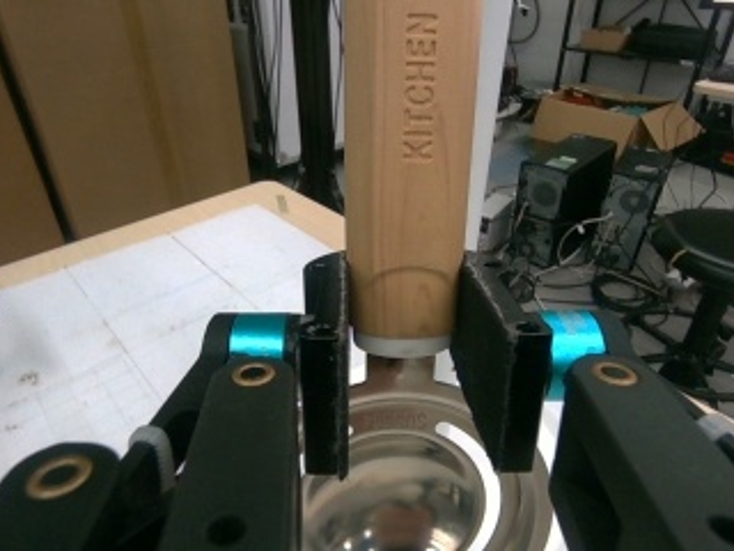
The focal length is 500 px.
Query: Checking: how far is the spot at (411, 161) from my camera right now? Use metres. Tell me briefly.
Result: The camera is separated from the spot at (411, 161) by 0.09m.
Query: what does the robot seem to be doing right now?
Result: it seems to be gripping a metal kitchen utensil by its wooden handle.
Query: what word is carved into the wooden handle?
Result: kitchen
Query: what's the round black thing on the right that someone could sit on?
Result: stool
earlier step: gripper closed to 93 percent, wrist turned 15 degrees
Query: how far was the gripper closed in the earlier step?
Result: 93 percent
